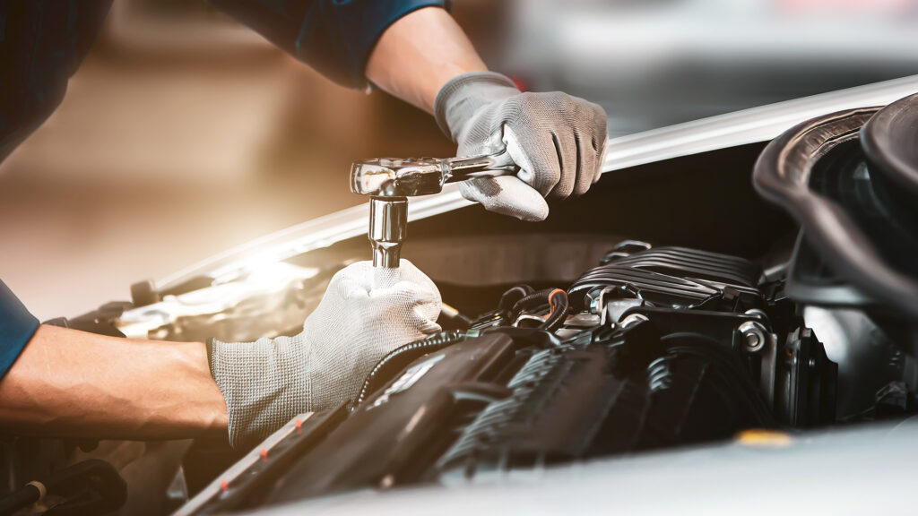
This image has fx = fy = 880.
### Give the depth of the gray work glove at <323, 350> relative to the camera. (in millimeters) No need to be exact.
662

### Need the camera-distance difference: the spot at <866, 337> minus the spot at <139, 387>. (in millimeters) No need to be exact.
-89

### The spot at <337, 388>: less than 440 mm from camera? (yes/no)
no

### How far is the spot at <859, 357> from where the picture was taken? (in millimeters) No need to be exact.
569

